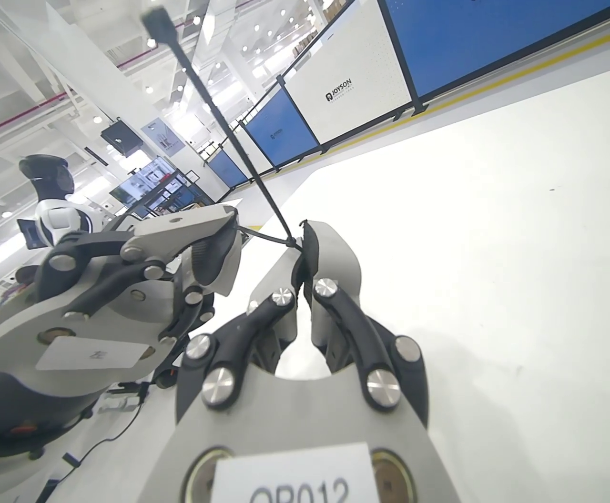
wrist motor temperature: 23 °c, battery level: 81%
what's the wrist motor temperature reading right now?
the wrist motor temperature is 23 °c.
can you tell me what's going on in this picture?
two grey and black robot grippers are close together over a white surface with a thin black strap between them, in a bright hall with blue and white partitions and another robot in the background.
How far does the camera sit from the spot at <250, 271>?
About 47.0 centimetres
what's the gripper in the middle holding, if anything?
a thin black strap
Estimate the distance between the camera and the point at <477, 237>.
About 21.9 centimetres
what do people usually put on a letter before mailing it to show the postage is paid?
a stamp
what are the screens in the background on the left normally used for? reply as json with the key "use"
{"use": "displaying images or information"}
